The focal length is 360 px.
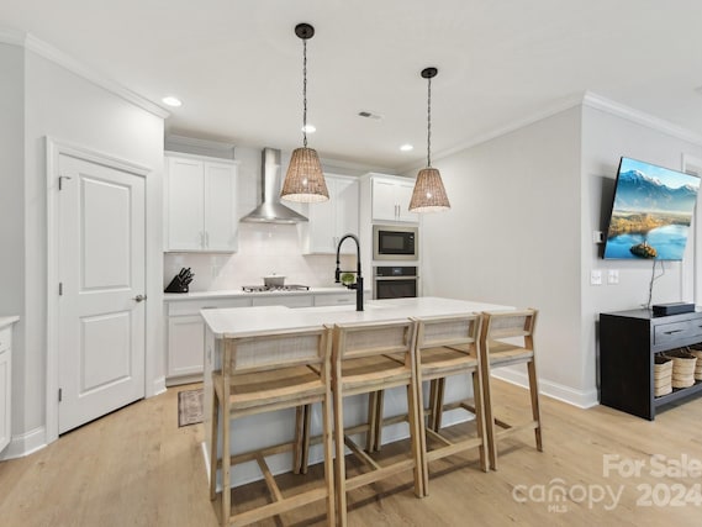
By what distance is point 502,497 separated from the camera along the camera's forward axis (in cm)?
192

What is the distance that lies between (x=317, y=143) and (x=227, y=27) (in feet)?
7.05

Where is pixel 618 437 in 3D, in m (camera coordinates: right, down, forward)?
(1.89, 1.23, 2.63)

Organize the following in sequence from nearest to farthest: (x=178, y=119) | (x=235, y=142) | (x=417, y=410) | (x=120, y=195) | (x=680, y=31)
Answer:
(x=417, y=410) → (x=680, y=31) → (x=120, y=195) → (x=178, y=119) → (x=235, y=142)

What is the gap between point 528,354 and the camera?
7.76ft

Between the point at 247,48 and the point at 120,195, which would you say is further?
the point at 120,195

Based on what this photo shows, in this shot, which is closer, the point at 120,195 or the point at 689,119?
the point at 120,195

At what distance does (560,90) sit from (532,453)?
109 inches

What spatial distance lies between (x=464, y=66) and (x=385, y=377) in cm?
223

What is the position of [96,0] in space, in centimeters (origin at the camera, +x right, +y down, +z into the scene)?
(-138, -143, 189)

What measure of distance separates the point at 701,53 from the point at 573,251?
1526mm

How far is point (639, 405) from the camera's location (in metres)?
2.96

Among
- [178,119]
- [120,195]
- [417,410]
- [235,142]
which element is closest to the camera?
[417,410]

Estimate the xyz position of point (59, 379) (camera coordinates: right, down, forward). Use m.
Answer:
(-2.05, 0.81, 2.43)

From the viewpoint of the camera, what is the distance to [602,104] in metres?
3.21

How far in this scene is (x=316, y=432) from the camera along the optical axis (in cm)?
212

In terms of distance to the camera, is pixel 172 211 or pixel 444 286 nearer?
pixel 172 211

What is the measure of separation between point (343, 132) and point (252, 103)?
1103mm

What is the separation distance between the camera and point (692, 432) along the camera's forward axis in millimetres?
2741

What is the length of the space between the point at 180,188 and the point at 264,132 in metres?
1.07

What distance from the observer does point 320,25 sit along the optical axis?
2128mm

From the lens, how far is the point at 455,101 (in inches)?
126

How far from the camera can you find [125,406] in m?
2.97
